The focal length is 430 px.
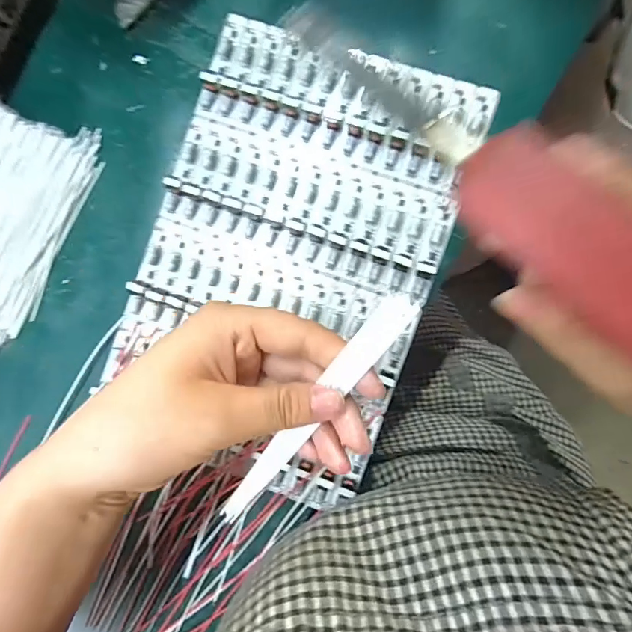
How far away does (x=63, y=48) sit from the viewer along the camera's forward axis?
1.021 ft

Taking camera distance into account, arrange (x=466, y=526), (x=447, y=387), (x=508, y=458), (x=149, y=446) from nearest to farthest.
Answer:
1. (x=149, y=446)
2. (x=466, y=526)
3. (x=508, y=458)
4. (x=447, y=387)

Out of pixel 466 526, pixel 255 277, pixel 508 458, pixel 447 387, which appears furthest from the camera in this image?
pixel 447 387

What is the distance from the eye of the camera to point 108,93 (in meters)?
0.307

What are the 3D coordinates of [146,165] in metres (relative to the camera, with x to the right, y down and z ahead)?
(-0.122, -0.109, 0.309)

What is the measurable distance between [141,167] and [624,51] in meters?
0.473

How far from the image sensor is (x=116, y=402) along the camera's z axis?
0.164 meters

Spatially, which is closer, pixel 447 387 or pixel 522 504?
pixel 522 504

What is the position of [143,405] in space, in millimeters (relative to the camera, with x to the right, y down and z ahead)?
(-65, 34, 162)

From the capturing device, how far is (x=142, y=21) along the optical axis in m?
0.306

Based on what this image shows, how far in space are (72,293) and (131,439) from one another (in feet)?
0.647

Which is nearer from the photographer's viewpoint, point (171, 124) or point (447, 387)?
point (171, 124)

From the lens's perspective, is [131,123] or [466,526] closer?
[466,526]

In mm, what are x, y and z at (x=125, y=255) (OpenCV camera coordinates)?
(-138, -44, 309)

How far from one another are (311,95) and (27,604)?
31.5 cm

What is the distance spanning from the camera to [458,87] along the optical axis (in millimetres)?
281

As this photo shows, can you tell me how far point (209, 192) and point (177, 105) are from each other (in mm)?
72

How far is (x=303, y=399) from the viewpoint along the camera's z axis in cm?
17.7

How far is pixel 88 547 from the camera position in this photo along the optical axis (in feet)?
0.611

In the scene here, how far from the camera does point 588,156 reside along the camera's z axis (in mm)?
124

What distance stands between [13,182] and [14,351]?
0.395ft

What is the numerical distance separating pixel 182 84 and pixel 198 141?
0.145 feet

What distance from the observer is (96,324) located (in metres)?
0.307
